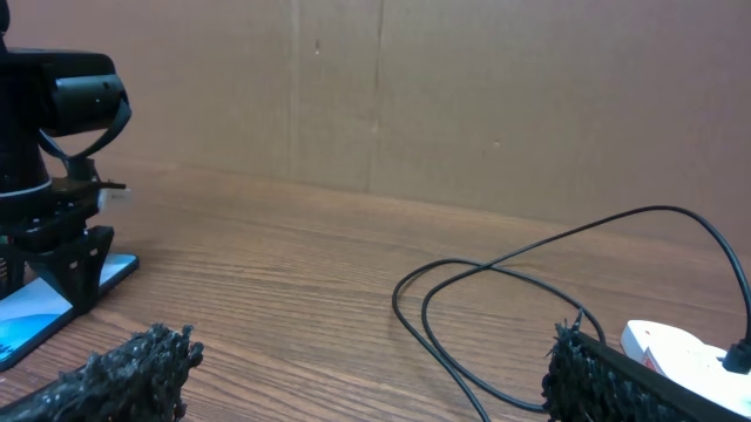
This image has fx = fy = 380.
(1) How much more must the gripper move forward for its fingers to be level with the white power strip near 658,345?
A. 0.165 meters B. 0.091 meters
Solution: A.
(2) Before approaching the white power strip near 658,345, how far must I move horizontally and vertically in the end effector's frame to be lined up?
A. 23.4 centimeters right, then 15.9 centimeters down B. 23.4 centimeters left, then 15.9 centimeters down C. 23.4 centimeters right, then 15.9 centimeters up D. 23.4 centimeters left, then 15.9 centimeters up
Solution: A.
